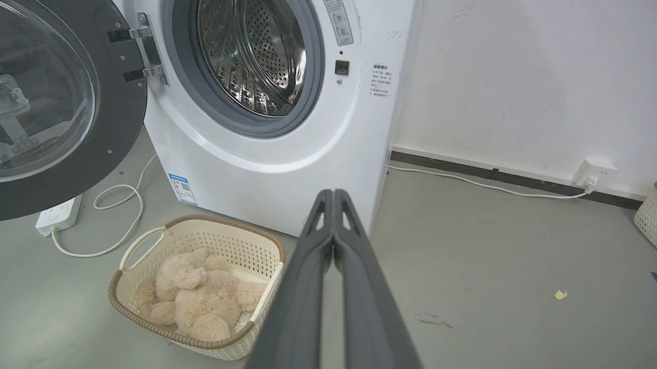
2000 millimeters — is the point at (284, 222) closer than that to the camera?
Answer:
Yes.
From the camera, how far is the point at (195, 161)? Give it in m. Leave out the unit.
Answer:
0.648
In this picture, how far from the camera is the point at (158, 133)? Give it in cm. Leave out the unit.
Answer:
63.3
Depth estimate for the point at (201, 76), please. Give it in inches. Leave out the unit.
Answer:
21.8
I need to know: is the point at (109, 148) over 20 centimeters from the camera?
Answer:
Yes.
